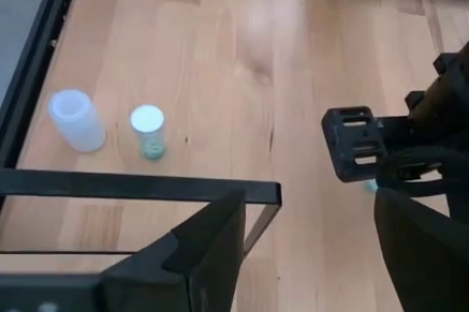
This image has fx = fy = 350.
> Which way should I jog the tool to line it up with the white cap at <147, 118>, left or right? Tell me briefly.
Should be left.
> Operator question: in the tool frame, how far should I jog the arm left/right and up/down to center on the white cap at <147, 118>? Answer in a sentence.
It's 4.7 inches left and 0.9 inches down in the gripper's frame.
